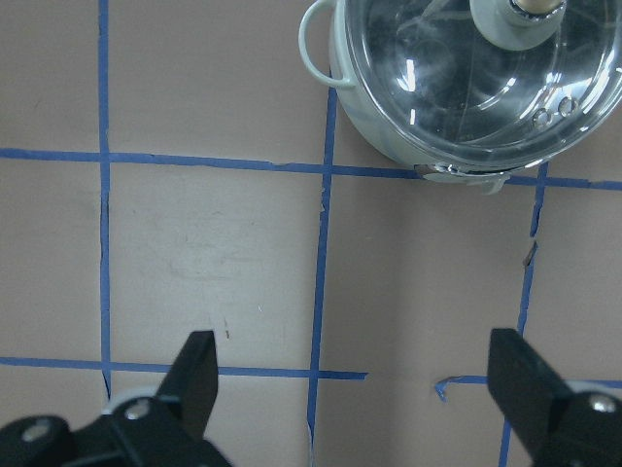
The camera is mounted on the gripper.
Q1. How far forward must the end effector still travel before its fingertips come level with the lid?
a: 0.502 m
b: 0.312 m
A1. b

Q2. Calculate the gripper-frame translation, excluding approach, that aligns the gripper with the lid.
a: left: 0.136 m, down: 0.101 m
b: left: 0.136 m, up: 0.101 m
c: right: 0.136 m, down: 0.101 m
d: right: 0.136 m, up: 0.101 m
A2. d

